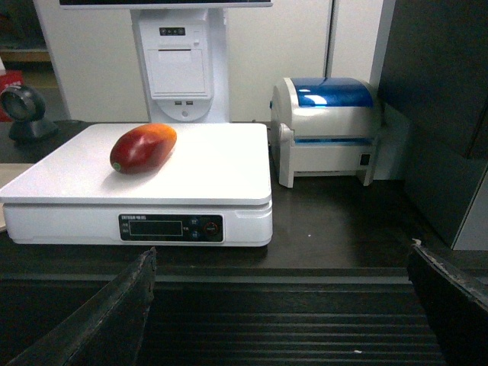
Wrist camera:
> What is the longest measurement of the mango near [141, 150] in cm? Answer in JSON.
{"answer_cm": 9.6}
> distance camera the white platform scale near [221, 210]
Measure in cm. Answer in JSON.
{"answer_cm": 37.6}
> Could you estimate how far the receipt printer near [325, 118] is from the camera in cm? Answer in JSON.
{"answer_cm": 49.8}
